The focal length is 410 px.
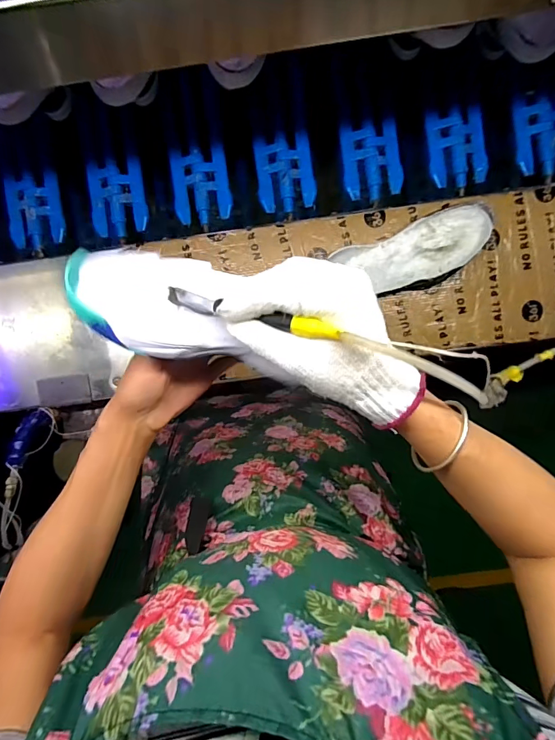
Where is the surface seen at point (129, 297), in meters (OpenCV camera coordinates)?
(-0.122, -0.059, 0.329)

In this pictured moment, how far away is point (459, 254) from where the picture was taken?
24.46 inches

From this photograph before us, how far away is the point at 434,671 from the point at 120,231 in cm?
69.4

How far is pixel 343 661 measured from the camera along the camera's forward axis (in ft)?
0.657

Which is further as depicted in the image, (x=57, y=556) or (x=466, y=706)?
(x=57, y=556)

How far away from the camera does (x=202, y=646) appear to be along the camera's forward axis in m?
0.206

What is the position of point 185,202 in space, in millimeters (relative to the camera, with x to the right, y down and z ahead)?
(-153, -274, 669)

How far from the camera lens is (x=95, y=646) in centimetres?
25.2

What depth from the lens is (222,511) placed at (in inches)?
16.20

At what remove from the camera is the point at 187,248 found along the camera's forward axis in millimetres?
641

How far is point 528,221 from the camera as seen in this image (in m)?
0.658

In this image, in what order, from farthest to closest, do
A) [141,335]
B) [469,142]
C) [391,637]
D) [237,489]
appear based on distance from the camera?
[469,142] → [237,489] → [141,335] → [391,637]

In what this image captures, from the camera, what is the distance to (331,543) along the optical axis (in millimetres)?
295

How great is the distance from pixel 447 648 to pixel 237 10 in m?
0.798

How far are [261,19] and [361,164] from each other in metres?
0.258

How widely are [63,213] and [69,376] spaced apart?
0.276m

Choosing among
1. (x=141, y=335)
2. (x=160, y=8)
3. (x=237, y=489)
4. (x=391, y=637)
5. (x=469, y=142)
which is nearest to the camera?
(x=391, y=637)

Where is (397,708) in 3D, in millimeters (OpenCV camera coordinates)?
(55, 156, 185)

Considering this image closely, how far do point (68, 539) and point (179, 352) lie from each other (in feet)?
0.647

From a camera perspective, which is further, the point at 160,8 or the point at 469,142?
the point at 469,142

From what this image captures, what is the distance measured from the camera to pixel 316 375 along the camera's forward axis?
0.277 metres

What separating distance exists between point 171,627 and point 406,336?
556 mm
